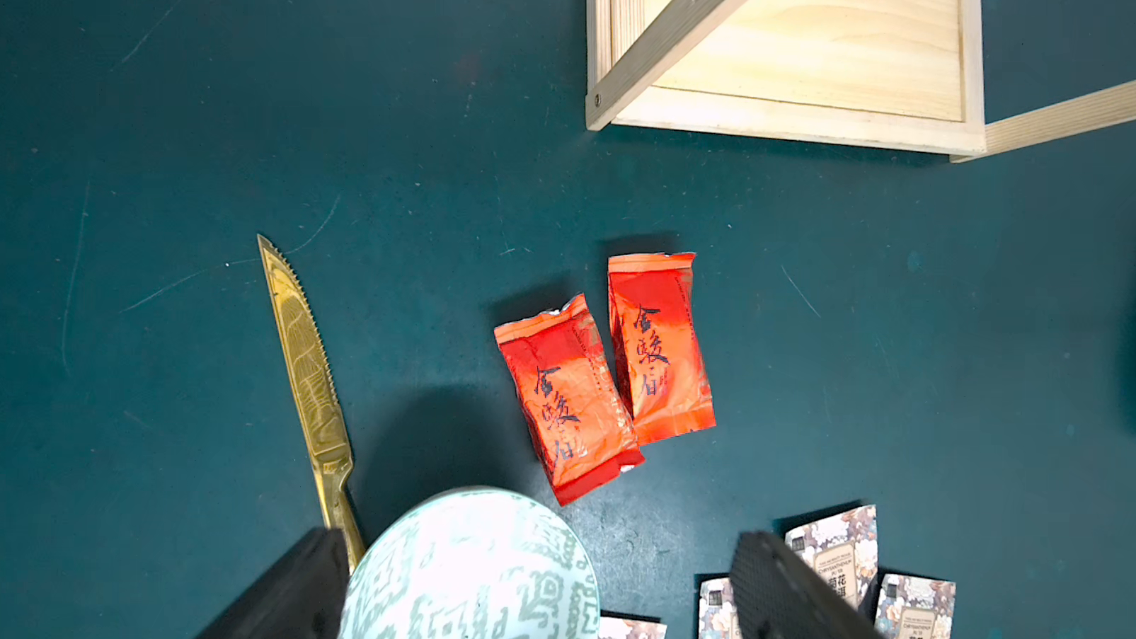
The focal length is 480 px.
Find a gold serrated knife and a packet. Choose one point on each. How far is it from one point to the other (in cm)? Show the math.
Gold serrated knife: at (301, 344), depth ~ 24.2 cm
Packet: at (580, 423), depth ~ 25.3 cm
Gap in the image plane ~ 14.8 cm
Depth gap = 25.3 - 24.2 = 1.1 cm
Straight-line distance = sqrt(gap in the image plane**2 + depth gap**2) = sqrt(14.8**2 + 1.1**2) = 14.8 cm
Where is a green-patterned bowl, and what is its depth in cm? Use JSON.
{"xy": [471, 615], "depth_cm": 25.1}
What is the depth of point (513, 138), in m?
0.275
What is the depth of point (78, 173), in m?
0.220
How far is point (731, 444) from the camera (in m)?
0.308
